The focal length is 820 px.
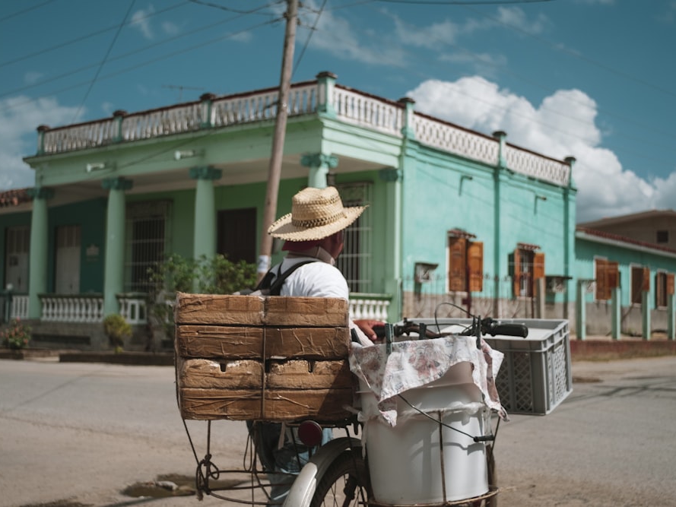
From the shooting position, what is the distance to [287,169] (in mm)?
18107

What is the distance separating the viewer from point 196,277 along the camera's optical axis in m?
16.8

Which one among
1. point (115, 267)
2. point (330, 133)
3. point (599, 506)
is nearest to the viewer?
point (599, 506)

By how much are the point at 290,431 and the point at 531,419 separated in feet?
19.3

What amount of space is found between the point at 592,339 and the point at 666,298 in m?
11.2

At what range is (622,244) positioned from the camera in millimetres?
25564

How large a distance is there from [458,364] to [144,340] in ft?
53.5

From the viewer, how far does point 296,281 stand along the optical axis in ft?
11.6

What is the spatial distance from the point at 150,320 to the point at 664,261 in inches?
762

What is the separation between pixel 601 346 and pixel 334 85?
8165 mm

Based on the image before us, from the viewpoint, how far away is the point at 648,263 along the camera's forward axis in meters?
27.7

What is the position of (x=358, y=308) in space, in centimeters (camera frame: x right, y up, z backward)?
(40, -109, -1614)

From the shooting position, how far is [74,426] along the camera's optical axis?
8022mm

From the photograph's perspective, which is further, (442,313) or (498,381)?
(442,313)

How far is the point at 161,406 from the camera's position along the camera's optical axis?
954cm

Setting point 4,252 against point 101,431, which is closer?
point 101,431

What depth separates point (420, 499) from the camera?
2873 mm

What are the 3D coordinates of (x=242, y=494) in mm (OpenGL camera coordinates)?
(-644, -1620, -5493)

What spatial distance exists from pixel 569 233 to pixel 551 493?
1855 centimetres

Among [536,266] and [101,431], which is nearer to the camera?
[101,431]

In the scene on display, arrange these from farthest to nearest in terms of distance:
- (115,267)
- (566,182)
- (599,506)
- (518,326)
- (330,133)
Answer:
(566,182)
(115,267)
(330,133)
(599,506)
(518,326)

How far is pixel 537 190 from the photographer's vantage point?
70.7ft

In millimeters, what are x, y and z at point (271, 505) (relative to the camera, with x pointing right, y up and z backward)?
(-281, -1071, -3470)
